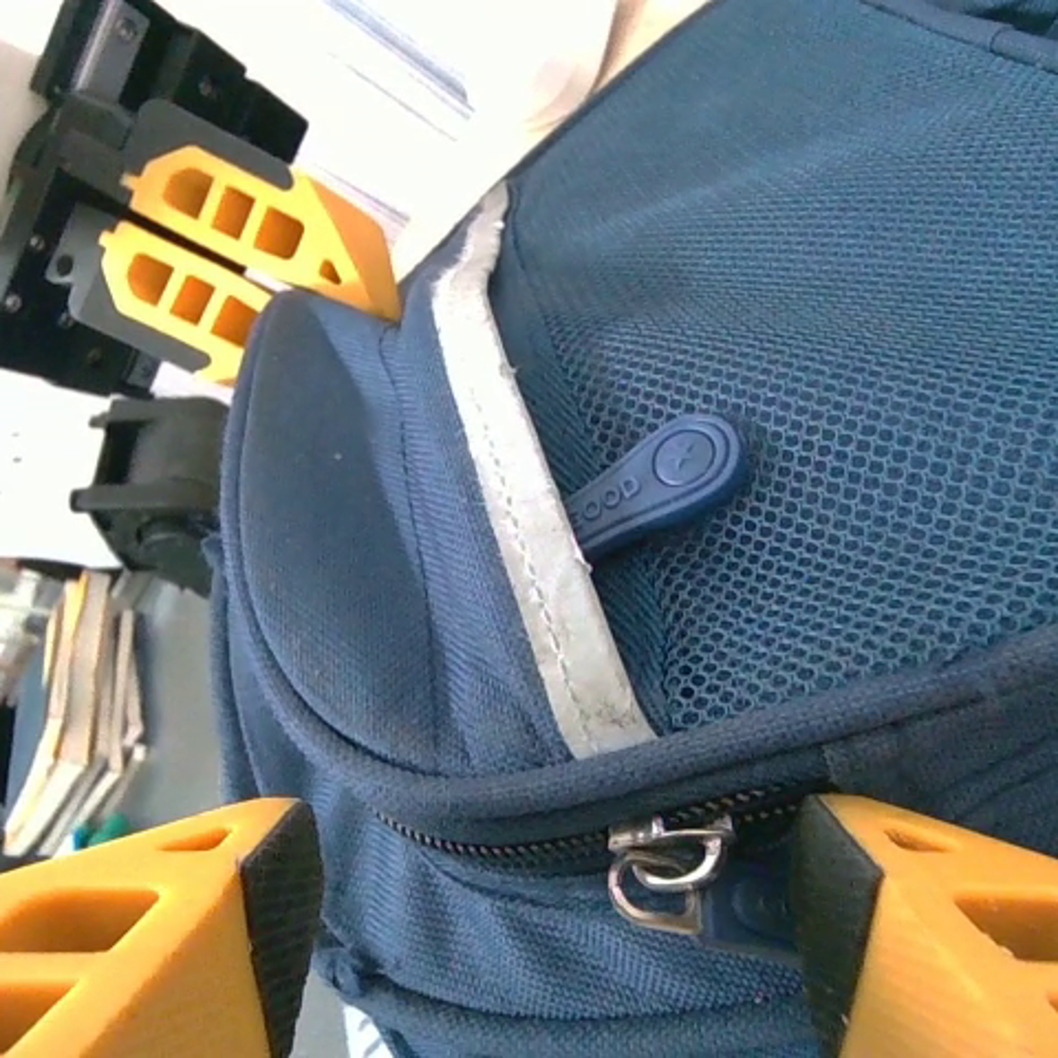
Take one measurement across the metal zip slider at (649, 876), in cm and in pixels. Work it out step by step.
True size ≈ 1.2 cm
Endpoints: (609, 876), (717, 876)
Size in pixels = 717 - 609 = 108 px
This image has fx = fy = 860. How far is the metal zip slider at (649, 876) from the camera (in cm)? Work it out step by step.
Depth = focal length * true size / size in pixels = 860 * 1.2 / 108 = 9.6 cm
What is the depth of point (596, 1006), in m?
0.108
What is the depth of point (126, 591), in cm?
84.0
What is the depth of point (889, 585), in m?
0.099
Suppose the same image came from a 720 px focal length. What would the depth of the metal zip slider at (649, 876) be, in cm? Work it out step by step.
Depth = focal length * true size / size in pixels = 720 * 1.2 / 108 = 8.0 cm
